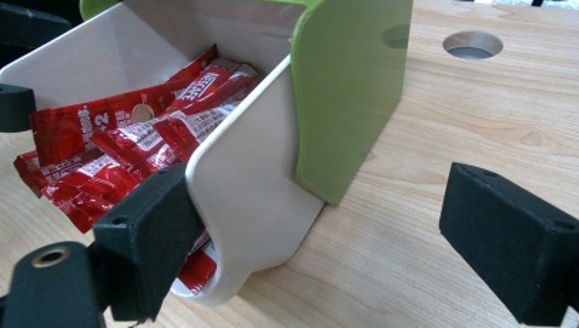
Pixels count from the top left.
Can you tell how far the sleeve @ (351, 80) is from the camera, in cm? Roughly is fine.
The depth is 15 centimeters.
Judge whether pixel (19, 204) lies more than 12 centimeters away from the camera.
yes
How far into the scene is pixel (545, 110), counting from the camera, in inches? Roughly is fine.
Maybe 9 inches.
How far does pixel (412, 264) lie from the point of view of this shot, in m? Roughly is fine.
Estimated at 0.17 meters.
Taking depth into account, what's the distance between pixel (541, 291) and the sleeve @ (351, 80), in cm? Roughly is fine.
roughly 11 centimeters
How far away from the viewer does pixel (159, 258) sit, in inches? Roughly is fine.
3 inches or so.
